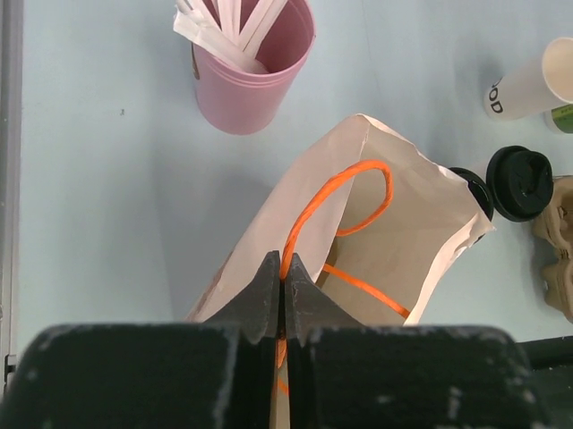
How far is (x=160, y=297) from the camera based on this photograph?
393 mm

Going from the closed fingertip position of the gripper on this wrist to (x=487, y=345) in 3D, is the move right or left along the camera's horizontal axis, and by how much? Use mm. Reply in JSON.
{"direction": "right", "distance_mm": 20}

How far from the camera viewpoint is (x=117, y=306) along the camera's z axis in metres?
0.380

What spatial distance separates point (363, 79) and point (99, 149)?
0.353 m

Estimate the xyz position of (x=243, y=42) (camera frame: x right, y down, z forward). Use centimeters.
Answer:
(-4.7, -17.1, 34.5)

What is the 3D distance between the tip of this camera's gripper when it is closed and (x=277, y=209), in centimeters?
7.7

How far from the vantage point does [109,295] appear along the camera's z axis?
0.380m

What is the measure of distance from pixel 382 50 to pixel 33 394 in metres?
0.556

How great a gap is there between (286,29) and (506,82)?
0.345 metres

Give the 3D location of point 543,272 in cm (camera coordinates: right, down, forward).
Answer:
(38.5, 9.1, 52.1)

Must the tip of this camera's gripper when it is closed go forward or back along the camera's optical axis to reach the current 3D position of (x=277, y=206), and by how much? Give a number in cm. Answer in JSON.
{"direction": "forward", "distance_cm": 7.5}

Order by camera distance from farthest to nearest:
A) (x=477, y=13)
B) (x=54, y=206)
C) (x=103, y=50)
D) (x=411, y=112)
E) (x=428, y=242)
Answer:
(x=477, y=13)
(x=411, y=112)
(x=103, y=50)
(x=54, y=206)
(x=428, y=242)

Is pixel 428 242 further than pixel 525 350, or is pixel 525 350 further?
pixel 525 350

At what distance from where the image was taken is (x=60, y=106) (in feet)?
1.276

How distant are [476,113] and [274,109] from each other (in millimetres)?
335

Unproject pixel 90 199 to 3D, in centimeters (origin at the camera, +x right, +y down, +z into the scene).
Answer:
(-22.6, -1.5, 38.6)

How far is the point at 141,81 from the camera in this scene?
0.413m

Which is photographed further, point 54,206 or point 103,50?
point 103,50

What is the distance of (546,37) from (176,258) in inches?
26.99

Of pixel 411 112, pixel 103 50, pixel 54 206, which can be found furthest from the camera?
pixel 411 112

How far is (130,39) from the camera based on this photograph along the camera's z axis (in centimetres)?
41.5

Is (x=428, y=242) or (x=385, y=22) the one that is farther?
(x=385, y=22)

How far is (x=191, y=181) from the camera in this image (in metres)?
0.415

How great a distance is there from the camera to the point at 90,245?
380 mm

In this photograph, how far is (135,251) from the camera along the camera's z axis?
391 mm

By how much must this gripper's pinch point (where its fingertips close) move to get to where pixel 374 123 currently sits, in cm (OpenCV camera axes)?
(4.9, -6.8, 4.5)

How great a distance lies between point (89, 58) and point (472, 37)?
0.549 meters
